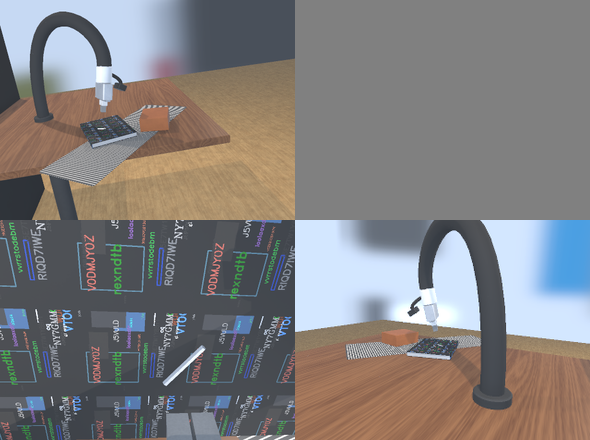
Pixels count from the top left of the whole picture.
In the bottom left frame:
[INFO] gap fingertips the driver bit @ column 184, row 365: 6.4 centimeters
